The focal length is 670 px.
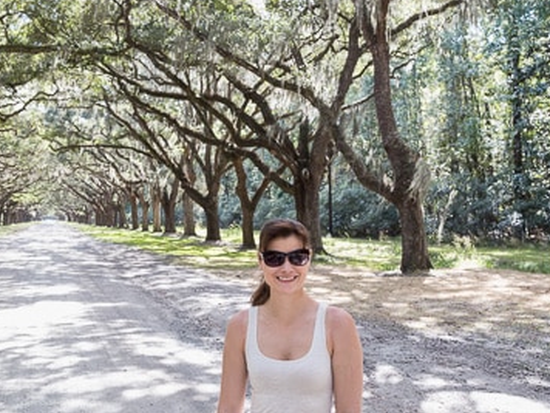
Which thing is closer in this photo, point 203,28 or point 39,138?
point 203,28

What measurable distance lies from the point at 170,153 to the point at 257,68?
63.7 feet

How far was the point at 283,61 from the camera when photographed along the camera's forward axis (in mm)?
21110

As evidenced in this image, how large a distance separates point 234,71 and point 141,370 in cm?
1683

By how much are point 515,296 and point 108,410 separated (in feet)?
34.2

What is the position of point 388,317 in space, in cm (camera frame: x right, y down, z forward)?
(171, 171, 1063)

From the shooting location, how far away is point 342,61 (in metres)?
24.4

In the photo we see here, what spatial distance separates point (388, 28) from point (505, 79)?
924 inches

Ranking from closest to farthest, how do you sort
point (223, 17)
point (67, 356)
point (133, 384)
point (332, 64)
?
1. point (133, 384)
2. point (67, 356)
3. point (223, 17)
4. point (332, 64)

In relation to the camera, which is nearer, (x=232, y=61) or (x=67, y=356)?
(x=67, y=356)

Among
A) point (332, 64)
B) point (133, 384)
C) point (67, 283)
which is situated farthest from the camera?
point (332, 64)

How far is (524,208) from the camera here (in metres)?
35.1

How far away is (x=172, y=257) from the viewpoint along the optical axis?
23.6 meters

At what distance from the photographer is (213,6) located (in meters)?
17.4

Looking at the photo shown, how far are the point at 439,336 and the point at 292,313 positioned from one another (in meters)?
7.26

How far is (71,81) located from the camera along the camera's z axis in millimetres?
26043

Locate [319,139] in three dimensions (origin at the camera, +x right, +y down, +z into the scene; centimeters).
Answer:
(141, -222, 2254)

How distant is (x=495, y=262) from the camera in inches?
911

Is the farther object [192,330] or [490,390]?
[192,330]

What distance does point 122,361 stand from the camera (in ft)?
22.2

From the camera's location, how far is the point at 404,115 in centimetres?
4522

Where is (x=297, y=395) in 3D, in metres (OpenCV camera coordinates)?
(0.07, 0.61, 2.20)

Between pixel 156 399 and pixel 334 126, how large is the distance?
1367cm
